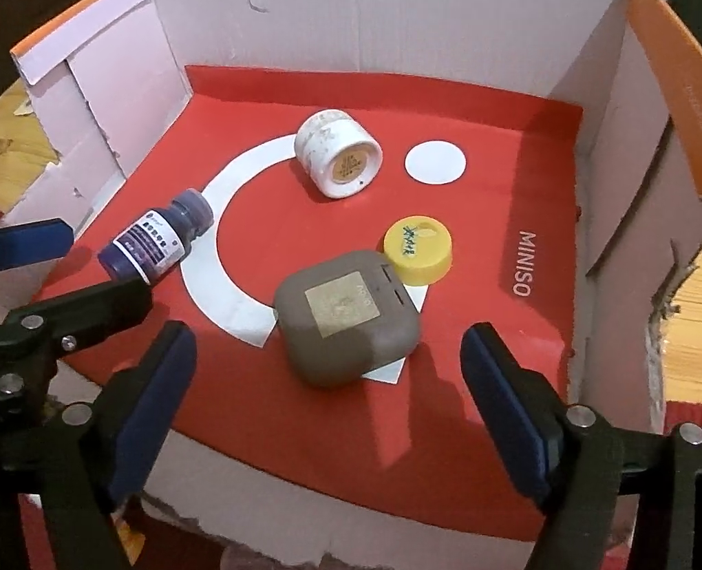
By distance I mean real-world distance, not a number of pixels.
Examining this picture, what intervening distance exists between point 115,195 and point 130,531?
0.19m

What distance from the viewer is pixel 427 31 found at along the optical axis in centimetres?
18.7

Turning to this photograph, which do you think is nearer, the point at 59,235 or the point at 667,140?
the point at 667,140

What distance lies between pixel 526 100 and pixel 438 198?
7.5 cm

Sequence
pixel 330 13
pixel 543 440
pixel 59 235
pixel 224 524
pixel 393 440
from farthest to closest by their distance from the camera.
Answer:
1. pixel 330 13
2. pixel 59 235
3. pixel 393 440
4. pixel 224 524
5. pixel 543 440

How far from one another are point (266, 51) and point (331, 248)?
0.13m

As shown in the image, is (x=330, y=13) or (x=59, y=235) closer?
(x=59, y=235)

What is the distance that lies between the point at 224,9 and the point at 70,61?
0.10m

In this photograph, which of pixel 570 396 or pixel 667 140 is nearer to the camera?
pixel 667 140

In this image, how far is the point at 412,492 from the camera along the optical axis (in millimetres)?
130

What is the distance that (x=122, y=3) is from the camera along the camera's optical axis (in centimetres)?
18.2

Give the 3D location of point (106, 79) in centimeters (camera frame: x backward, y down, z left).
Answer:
(-19.6, -11.5, 14.3)

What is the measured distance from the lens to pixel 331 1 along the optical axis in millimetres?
188

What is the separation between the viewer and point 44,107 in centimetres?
16.4

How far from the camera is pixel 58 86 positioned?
167mm

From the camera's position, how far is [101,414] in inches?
2.84

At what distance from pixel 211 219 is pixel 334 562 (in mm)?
165

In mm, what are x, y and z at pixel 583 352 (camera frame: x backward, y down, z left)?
(-152, 30, -93)

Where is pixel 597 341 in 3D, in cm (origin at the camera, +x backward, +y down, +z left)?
(-14.6, 2.5, -9.7)

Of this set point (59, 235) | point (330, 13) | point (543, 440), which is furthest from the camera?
point (330, 13)

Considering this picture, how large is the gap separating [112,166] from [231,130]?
8.1cm

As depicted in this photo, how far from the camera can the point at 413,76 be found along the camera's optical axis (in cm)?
21.1

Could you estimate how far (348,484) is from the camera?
0.440 feet
